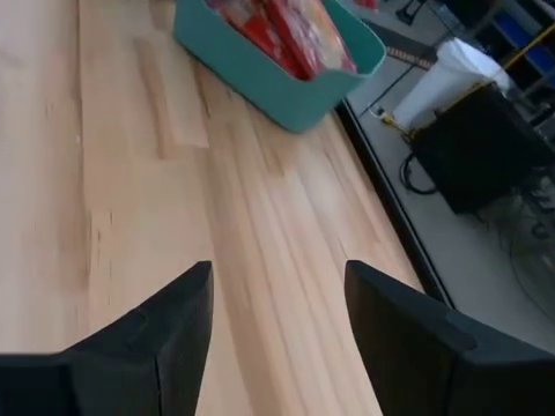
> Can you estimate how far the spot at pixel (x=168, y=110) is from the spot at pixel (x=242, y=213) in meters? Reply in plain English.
Somewhere around 0.148 m.
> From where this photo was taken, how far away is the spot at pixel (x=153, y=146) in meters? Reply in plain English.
The camera is 0.377 m from the spot at pixel (x=153, y=146).
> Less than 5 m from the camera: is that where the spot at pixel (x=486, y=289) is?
yes
